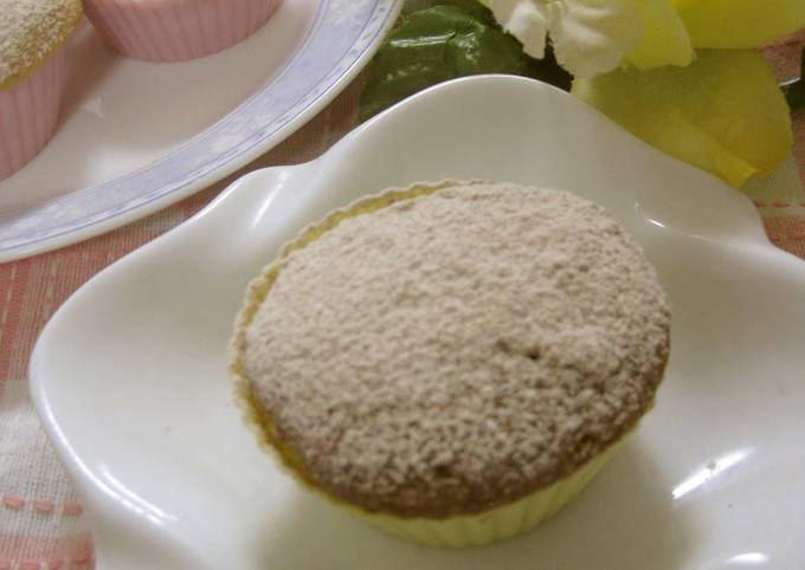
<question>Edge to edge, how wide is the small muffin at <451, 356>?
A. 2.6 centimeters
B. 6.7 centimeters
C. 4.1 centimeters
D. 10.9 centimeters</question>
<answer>B</answer>
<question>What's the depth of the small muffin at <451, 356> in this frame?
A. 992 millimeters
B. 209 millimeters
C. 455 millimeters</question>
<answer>B</answer>
